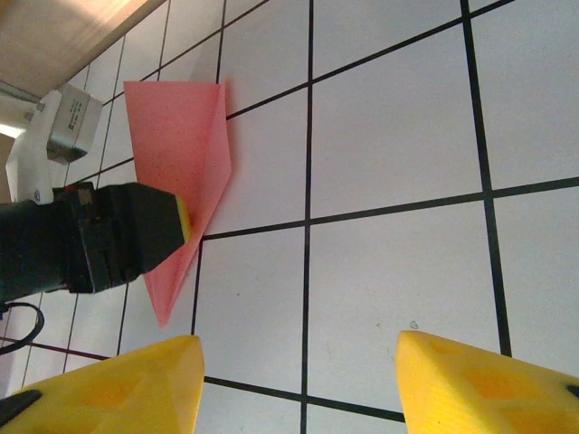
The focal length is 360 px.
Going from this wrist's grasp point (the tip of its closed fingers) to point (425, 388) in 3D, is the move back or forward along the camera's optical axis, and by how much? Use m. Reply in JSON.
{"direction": "back", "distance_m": 0.021}

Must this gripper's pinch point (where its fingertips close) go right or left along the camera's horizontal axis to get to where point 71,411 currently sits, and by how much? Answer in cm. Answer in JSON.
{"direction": "left", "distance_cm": 3.8}

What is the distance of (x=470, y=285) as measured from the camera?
159mm

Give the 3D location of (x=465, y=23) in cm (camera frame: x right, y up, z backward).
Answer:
(9.4, 10.5, -18.8)

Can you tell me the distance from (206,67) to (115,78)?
19.9cm

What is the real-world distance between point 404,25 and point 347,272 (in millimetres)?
150

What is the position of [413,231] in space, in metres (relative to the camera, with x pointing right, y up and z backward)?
(0.063, -0.005, -0.180)

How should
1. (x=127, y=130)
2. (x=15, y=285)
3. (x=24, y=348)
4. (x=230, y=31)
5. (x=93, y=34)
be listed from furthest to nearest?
1. (x=93, y=34)
2. (x=24, y=348)
3. (x=127, y=130)
4. (x=230, y=31)
5. (x=15, y=285)

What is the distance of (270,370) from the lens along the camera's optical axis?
21.3 centimetres

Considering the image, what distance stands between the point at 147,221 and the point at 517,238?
207 millimetres

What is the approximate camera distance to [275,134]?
0.256 m

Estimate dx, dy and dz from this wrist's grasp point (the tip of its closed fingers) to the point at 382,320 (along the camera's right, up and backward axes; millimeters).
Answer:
(45, -16, -86)

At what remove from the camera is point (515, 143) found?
0.161 metres

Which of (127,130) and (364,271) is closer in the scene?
(364,271)

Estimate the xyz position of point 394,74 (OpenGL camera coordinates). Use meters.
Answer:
(0.062, 0.085, -0.207)

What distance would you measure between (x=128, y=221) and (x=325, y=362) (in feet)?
0.482

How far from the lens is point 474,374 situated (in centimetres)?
6.9

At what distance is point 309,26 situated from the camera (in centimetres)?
26.1

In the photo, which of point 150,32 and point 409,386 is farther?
point 150,32

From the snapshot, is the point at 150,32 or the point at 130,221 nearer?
the point at 130,221

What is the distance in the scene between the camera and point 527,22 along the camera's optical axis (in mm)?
170

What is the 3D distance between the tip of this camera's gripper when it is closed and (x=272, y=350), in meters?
0.130

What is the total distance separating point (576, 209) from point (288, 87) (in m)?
0.190

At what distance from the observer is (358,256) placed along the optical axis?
0.195 m

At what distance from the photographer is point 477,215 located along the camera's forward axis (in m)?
0.164

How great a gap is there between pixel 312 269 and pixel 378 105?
104 mm

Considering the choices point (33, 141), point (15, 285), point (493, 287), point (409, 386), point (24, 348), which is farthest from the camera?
point (24, 348)
